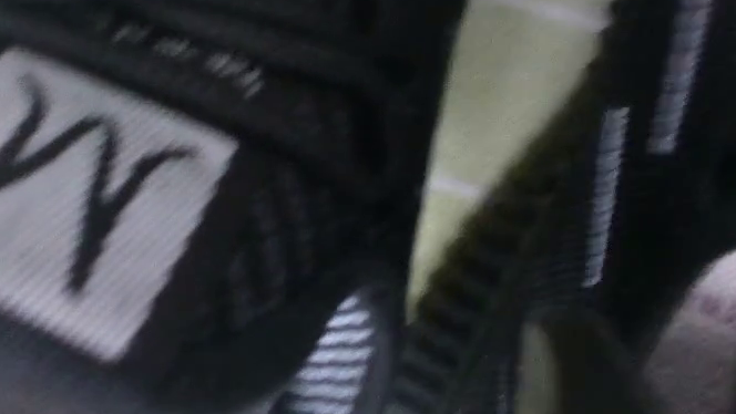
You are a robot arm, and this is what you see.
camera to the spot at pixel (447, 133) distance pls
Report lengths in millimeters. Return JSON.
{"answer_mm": 204}
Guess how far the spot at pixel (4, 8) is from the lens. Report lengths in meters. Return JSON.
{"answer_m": 0.10}
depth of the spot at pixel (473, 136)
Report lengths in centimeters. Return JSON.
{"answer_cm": 20}
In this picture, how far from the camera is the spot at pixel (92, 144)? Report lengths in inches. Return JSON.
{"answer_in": 4}
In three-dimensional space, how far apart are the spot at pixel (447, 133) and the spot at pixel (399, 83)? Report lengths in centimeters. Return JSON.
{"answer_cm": 8}
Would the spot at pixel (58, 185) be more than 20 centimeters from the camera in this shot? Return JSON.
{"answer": false}
